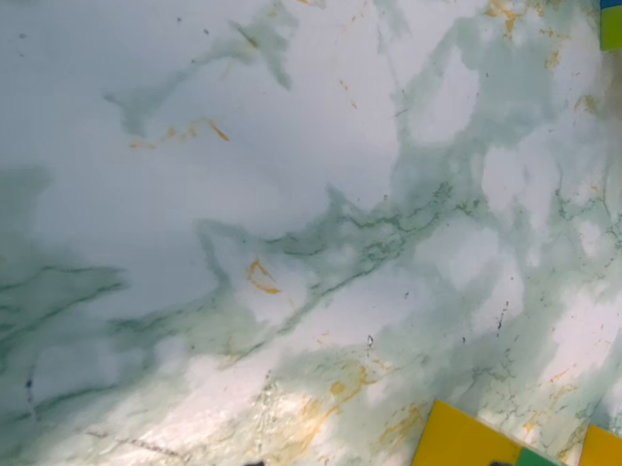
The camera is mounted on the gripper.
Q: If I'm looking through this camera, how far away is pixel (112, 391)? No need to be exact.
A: About 12 cm from the camera.
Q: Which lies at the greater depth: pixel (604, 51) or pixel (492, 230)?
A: Pixel (604, 51) is farther.
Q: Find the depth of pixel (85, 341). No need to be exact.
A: Its depth is about 11 cm.
